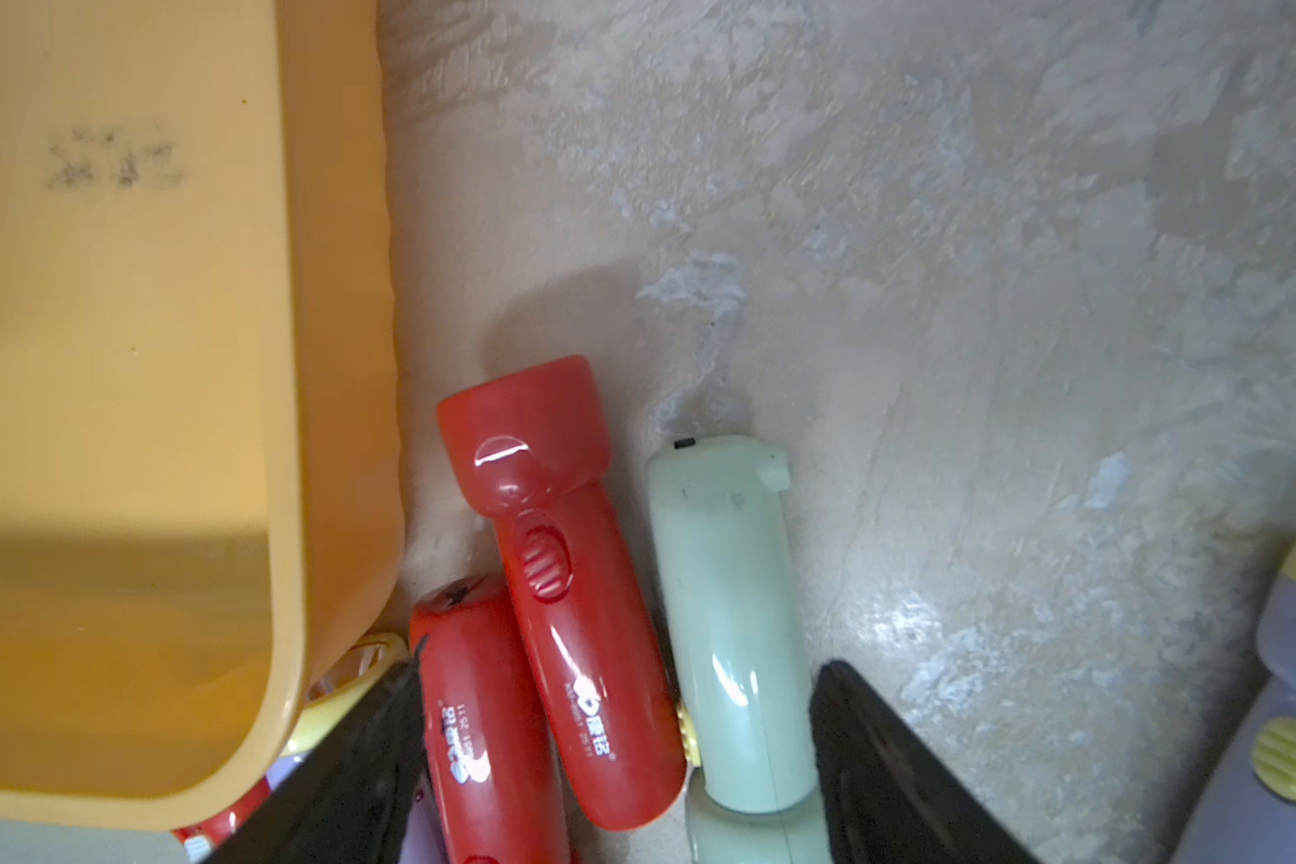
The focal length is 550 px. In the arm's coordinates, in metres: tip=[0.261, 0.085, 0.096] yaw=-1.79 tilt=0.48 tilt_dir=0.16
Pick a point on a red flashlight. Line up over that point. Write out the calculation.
Red flashlight: pixel (523, 428)
Going straight down, the gripper lands at: (661, 586)
Gap right in the picture: about -0.035 m
Gap up in the picture: about 0.040 m
Picture right, in the arm's axes = (cos(yaw), sin(yaw)) = (cos(-1.79), sin(-1.79)) = (-0.217, -0.976)
Picture up, in the arm's axes = (-sin(yaw), cos(yaw)) = (0.976, -0.217)
Move = gap right * picture right + gap up * picture up = -0.035 * (-0.217, -0.976) + 0.040 * (0.976, -0.217) = (0.047, 0.025) m
Target = tip + move = (0.261, 0.085) + (0.047, 0.025) = (0.308, 0.110) m
Distance to move = sqrt(0.047^2 + 0.025^2) = 0.053 m
Lined up before the move (within 0.02 m)? 0.053 >= 0.02, so no
